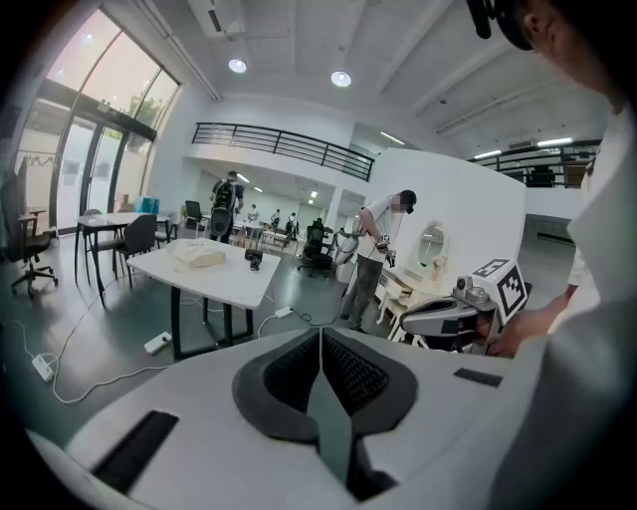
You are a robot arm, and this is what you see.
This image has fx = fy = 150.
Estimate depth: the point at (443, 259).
1.47 metres.

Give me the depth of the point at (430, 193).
1.96 metres.

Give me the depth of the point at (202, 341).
0.93 metres.

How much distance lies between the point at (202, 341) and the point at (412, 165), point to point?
4.06 metres.

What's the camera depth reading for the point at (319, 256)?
3.41 metres.

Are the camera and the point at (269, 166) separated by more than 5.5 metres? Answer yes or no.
No.

